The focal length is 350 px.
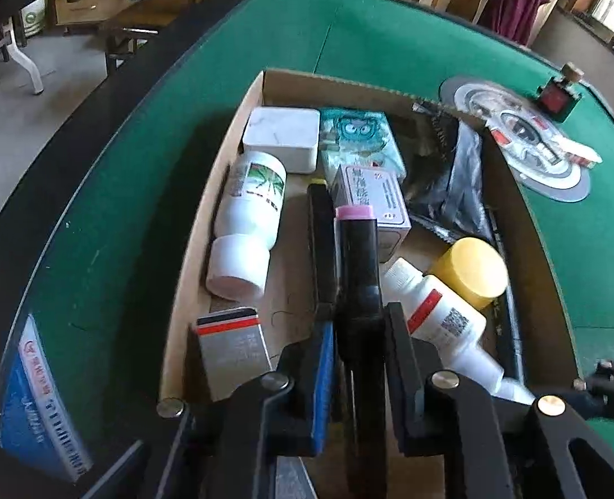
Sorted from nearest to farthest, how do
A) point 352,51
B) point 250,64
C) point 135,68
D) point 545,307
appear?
1. point 545,307
2. point 135,68
3. point 250,64
4. point 352,51

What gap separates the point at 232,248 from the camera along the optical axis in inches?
6.26

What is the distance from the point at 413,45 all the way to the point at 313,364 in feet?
1.609

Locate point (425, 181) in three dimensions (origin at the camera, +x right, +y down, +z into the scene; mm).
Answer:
(76, -44, 212)

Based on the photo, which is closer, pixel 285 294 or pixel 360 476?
pixel 360 476

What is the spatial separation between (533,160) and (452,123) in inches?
6.27

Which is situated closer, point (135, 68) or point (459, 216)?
point (459, 216)

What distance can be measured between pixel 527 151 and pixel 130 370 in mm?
413

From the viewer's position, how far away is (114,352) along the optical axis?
15.3cm

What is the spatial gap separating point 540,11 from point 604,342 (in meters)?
2.107

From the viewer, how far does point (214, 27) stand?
0.343 m

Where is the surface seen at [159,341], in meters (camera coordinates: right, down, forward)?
(-0.076, 0.047, 0.161)

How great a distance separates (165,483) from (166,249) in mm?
155

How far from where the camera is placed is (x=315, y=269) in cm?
17.8

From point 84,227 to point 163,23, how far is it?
1023 mm

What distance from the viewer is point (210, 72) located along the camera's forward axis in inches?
11.56

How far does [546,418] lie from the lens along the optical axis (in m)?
0.050

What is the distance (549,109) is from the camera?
395 millimetres

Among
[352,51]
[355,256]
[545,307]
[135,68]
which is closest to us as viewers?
[355,256]

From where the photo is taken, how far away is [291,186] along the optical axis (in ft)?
0.723

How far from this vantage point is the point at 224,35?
0.344m

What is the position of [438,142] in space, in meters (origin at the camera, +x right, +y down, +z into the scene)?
(0.097, -0.080, 0.237)

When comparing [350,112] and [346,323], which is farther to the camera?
[350,112]
